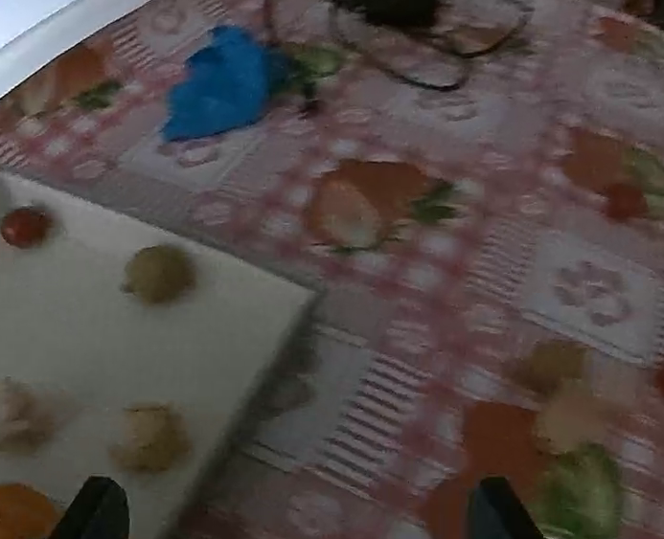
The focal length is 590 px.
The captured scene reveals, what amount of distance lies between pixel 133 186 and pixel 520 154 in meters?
0.241

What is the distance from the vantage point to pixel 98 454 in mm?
220

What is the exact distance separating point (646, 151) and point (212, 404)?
0.343m

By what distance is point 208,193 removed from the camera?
0.331 metres

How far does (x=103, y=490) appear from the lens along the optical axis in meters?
0.096

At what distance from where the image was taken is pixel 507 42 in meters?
0.476

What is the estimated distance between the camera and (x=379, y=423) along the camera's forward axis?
0.237 m

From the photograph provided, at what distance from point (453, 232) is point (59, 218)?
0.700 feet

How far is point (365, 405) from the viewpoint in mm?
243

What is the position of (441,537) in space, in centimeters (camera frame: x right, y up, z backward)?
(4.3, -10.1, -20.5)

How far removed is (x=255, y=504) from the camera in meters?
0.212

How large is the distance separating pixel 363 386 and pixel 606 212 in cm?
19.6

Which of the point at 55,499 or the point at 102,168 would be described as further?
the point at 102,168

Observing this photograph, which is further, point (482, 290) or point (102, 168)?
point (102, 168)

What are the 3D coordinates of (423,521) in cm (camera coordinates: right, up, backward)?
(3.6, -9.5, -21.0)

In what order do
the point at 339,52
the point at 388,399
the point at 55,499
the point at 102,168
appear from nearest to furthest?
the point at 55,499, the point at 388,399, the point at 102,168, the point at 339,52

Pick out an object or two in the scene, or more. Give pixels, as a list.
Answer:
- tray [263, 361]

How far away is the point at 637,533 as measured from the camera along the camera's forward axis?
20.4 centimetres
